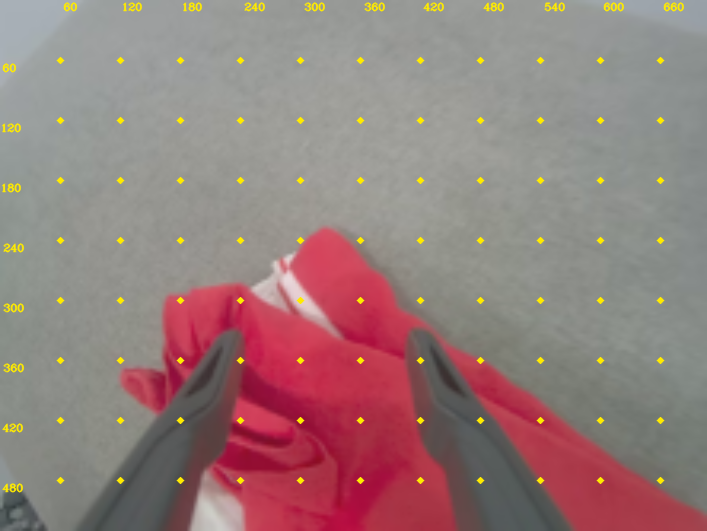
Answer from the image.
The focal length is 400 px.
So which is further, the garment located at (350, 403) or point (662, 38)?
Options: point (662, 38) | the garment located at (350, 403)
point (662, 38)
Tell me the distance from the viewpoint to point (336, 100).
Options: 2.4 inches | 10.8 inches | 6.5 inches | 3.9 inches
10.8 inches
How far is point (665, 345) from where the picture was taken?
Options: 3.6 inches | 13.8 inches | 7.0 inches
7.0 inches
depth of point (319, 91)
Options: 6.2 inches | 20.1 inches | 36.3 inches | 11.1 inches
11.1 inches
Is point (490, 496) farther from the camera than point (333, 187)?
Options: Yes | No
No
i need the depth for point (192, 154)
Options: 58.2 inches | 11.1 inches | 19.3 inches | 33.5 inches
11.1 inches
